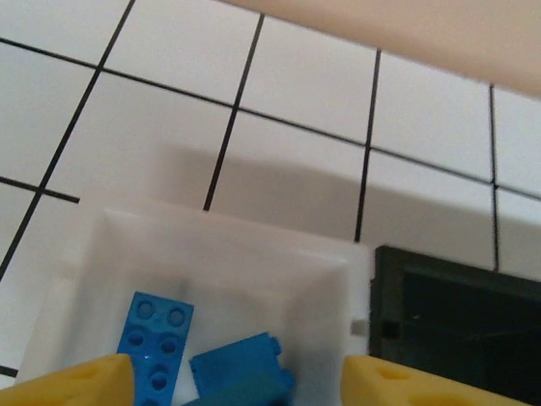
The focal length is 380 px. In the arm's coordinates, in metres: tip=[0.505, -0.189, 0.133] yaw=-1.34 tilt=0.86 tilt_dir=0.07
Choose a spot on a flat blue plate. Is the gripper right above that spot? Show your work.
Flat blue plate: pixel (155, 362)
Spot straight below the gripper: (199, 381)
Error right in the picture ≈ -0.020 m
Error up in the picture ≈ 0.008 m
Picture right, in the arm's axes = (cos(yaw), sin(yaw)) = (cos(-1.34), sin(-1.34)) = (0.229, -0.973)
Picture up, in the arm's axes = (-sin(yaw), cos(yaw)) = (0.973, 0.229)
Move = error right * picture right + error up * picture up = -0.020 * (0.229, -0.973) + 0.008 * (0.973, 0.229) = (0.003, 0.021) m
New position = tip + move = (0.505, -0.189) + (0.003, 0.021) = (0.508, -0.168) m
Distance to move = sqrt(0.003^2 + 0.021^2) = 0.021 m
Lined up (within 0.02 m)? 0.021 >= 0.02, so no
